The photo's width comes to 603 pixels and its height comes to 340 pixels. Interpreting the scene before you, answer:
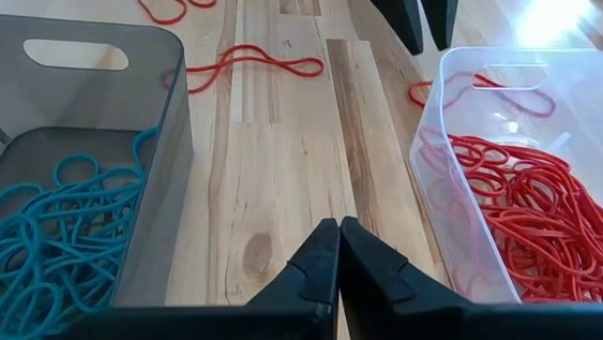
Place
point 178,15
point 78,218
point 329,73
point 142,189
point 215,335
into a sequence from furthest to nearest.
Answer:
point 178,15, point 329,73, point 78,218, point 142,189, point 215,335

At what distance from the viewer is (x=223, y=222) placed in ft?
0.720

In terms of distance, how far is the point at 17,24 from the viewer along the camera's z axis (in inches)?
7.57

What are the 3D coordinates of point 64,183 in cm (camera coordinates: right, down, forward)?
(-14.9, 0.9, 22.0)

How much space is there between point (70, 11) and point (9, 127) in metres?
0.157

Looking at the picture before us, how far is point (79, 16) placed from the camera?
32.6 cm

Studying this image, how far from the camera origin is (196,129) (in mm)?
261

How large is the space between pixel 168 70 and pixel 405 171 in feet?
0.573

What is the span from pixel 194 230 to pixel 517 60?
23.5cm

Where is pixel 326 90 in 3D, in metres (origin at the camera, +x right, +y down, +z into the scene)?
(0.021, -0.068, 0.299)

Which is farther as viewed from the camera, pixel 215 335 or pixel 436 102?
pixel 436 102

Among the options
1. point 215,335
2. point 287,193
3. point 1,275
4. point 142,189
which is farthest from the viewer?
point 287,193

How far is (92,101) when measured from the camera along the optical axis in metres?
0.233

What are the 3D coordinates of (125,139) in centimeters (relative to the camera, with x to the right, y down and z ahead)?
(-12.3, -2.1, 24.6)

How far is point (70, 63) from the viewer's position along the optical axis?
28.9 centimetres

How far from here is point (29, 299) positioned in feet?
0.530

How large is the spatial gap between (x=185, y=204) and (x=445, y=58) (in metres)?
0.183

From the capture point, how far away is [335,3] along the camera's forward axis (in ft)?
1.259

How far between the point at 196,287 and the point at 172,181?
0.061 meters

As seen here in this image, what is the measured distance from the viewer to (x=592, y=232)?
21.0cm

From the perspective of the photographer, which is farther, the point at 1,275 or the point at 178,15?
the point at 178,15

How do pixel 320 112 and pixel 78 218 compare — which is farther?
pixel 320 112

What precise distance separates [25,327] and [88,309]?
2.4 centimetres
